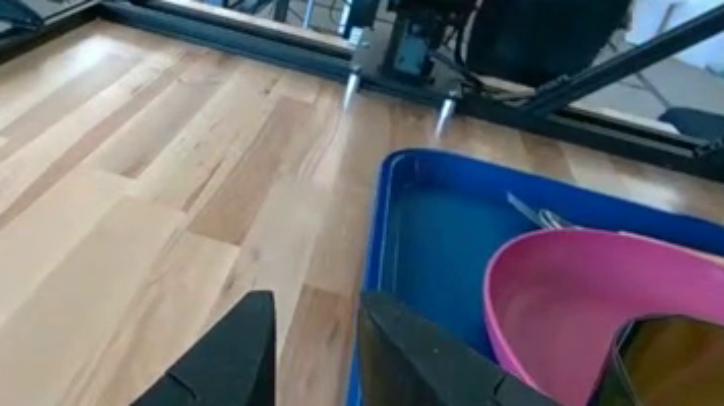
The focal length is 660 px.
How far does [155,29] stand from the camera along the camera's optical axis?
763 mm

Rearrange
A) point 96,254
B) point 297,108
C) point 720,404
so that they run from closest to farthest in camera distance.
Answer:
point 720,404, point 96,254, point 297,108

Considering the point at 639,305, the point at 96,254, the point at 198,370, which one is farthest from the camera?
the point at 639,305

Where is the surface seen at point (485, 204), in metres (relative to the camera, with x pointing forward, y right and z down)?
(0.581, 0.102, 0.001)

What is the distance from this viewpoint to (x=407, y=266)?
1.503 ft

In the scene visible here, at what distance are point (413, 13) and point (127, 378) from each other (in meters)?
0.543

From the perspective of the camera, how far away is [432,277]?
0.456 meters

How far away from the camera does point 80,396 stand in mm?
284

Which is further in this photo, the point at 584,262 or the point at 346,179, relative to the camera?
the point at 346,179

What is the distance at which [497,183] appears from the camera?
590 millimetres

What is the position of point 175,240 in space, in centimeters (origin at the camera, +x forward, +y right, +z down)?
(41.0, -11.9, 2.4)

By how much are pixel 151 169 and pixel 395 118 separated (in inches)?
12.06

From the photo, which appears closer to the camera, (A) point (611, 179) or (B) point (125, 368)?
(B) point (125, 368)

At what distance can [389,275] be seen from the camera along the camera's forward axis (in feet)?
1.422

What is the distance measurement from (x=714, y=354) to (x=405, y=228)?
270 millimetres

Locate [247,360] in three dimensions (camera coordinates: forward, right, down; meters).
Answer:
(0.077, -0.014, 0.019)

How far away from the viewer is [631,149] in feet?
2.565

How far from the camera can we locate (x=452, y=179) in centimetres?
58.8

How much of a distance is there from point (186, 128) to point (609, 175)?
0.436 meters

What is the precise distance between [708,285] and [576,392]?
156 mm

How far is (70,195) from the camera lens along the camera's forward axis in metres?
0.419

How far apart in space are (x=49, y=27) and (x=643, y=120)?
0.713m

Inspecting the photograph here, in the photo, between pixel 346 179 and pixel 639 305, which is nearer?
pixel 639 305
